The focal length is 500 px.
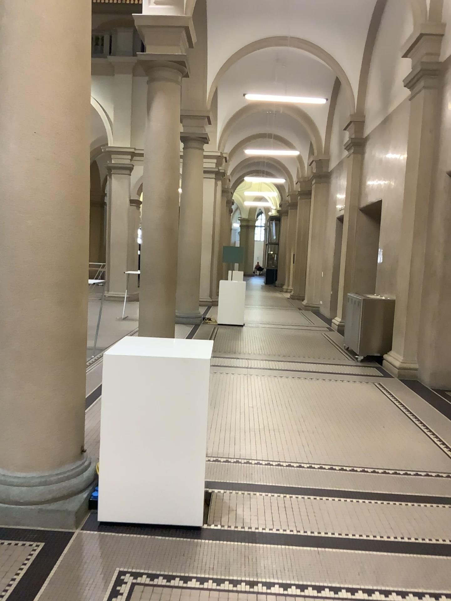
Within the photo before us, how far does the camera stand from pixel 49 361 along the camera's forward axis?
9.40 ft

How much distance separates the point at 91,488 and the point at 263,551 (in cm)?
110

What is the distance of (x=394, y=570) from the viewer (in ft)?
8.40

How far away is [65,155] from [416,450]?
353cm

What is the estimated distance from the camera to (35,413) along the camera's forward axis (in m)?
2.88

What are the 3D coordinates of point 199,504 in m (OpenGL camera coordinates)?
(-0.14, -1.22, -2.89)

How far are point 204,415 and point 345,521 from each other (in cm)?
111

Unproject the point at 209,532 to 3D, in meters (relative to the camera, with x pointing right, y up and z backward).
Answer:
(-0.09, -1.35, -2.83)

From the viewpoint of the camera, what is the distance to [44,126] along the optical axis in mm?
2758

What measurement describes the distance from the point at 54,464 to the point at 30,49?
2359 millimetres

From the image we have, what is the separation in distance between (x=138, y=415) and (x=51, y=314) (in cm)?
76

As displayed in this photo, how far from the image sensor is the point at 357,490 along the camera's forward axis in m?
3.44

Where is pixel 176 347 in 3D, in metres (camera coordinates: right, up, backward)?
(-0.28, -0.31, -2.89)

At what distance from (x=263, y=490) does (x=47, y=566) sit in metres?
1.45

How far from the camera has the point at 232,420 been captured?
4727 millimetres

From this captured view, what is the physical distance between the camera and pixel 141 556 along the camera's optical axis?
2.60 metres

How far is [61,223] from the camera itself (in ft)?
9.30

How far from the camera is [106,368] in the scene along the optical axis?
9.23ft
